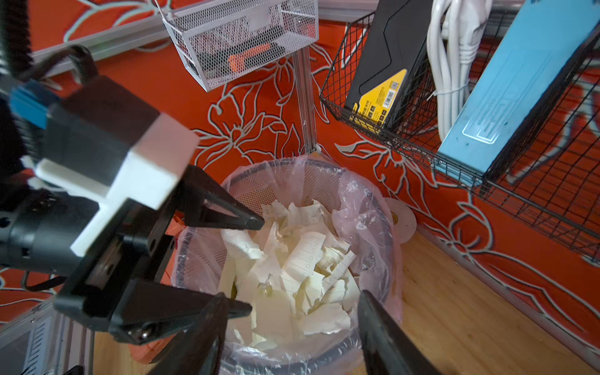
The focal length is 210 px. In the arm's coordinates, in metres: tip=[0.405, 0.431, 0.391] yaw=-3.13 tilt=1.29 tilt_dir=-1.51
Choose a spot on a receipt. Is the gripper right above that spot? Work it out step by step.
Receipt: at (298, 267)
Spot straight below the gripper: (312, 352)
Offset right in the picture ≈ -0.016 m
Offset up in the picture ≈ 0.089 m
Picture right, in the arm's axes = (cos(yaw), sin(yaw)) = (cos(-3.13), sin(-3.13)) = (-1.000, -0.012)
Picture up, in the arm's axes = (-sin(yaw), cos(yaw)) = (0.012, -1.000)
Move = offset right · picture right + offset up · picture up = -0.016 · (-1.000, -0.012) + 0.089 · (0.012, -1.000) = (0.017, -0.089) m
Target = tip + move = (0.405, 0.431) + (0.017, -0.089) = (0.422, 0.342) m
Length of the move = √(0.017² + (-0.089)²) = 0.091 m
Lined up (within 0.02 m)? 0.091 ≥ 0.02, so no
